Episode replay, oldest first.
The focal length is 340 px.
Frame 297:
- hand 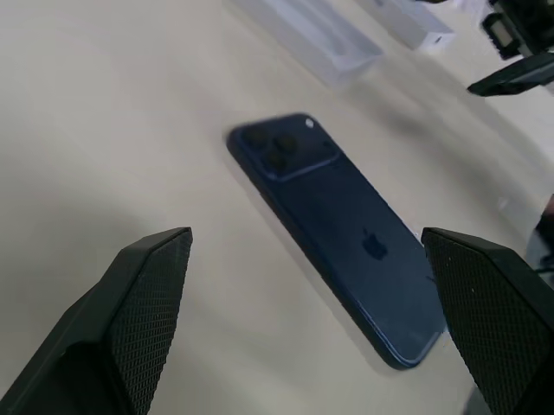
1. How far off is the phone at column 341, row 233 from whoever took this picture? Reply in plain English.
It's about 19 cm away.
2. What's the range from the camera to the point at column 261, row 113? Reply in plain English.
The point at column 261, row 113 sits about 23 cm away.
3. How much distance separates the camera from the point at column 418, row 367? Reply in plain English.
17 cm from the camera.
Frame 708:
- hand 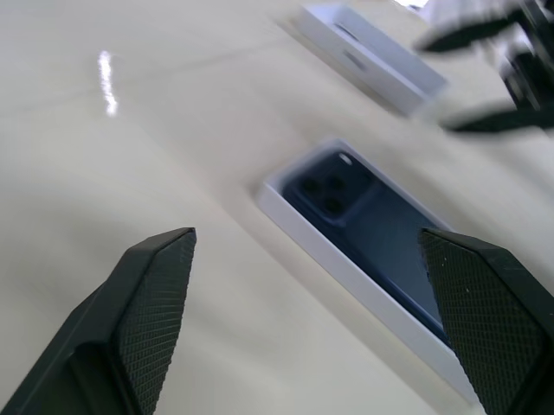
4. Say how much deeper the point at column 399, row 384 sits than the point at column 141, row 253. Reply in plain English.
10 cm behind.
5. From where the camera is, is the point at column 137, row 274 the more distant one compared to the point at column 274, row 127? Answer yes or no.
No.
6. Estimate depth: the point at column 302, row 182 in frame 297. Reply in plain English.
Maybe 20 cm.
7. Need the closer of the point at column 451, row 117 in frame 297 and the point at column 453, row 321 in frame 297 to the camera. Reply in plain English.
Pretty sure it's the point at column 453, row 321 in frame 297.
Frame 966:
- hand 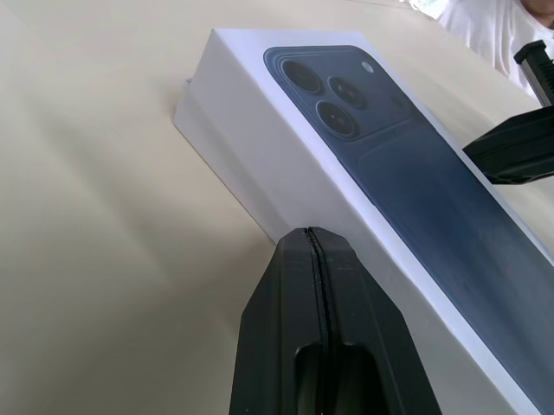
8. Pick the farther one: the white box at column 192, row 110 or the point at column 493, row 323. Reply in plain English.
I'd go with the white box at column 192, row 110.
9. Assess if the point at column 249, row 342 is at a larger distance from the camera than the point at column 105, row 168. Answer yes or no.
No.
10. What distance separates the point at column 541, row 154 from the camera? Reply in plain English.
15 cm, roughly.
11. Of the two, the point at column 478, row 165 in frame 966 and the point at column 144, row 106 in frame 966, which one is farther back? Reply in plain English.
Looks like the point at column 478, row 165 in frame 966.
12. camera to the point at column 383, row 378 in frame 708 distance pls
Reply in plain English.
18 cm, roughly.
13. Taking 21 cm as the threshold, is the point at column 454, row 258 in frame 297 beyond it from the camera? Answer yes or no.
No.
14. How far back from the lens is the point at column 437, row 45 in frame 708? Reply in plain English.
Approximately 29 cm.
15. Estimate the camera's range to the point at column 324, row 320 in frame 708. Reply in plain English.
Around 19 cm.
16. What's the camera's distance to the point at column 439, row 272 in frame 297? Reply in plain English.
Depth: 9 cm.
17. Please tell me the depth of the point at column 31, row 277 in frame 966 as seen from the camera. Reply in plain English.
I'd say 8 cm.
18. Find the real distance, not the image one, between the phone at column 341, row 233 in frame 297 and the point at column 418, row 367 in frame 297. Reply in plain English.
8 cm
